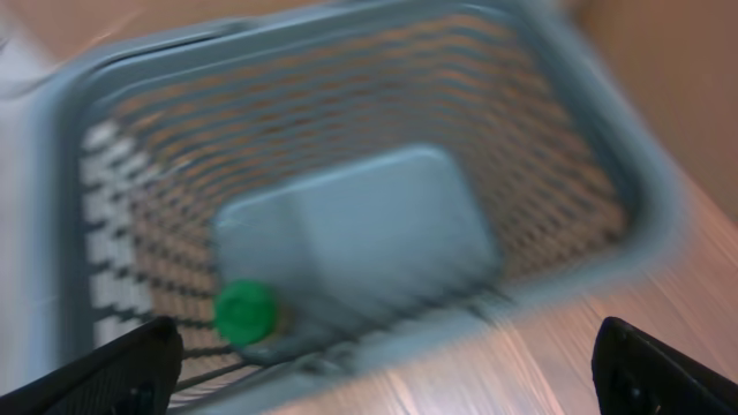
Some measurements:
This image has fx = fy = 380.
> Taking depth into account, what's the distance between the pale flat container @ (358, 235) and the grey basket @ (346, 24)?
A: 16.9 cm
B: 26.3 cm
B: 26.3 cm
> To grasp the green cap, what opening width is needed?
A: 6.5 cm
B: 11.8 cm
A: 6.5 cm
> the depth at the grey basket?
A: 34.0 cm
B: 4.7 cm
C: 17.6 cm
D: 9.1 cm
A: 34.0 cm
